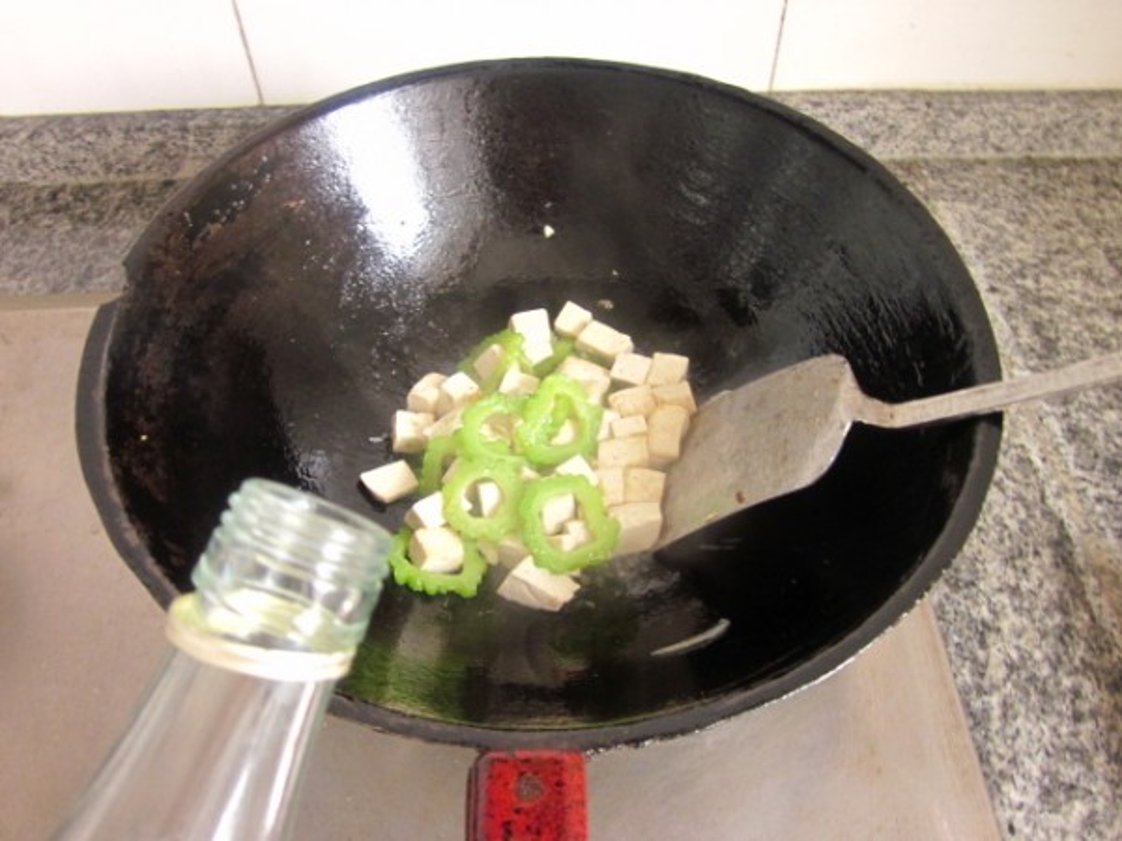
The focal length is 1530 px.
how far the white tofu piece at x=537, y=587 from the green vegetable ring at x=436, y=578
a) 2 centimetres
b) 6 centimetres
c) 9 centimetres
d) 4 centimetres
d) 4 centimetres
Report the depth value at the white tofu piece at x=537, y=587.
a) 55 centimetres
b) 78 centimetres
a) 55 centimetres
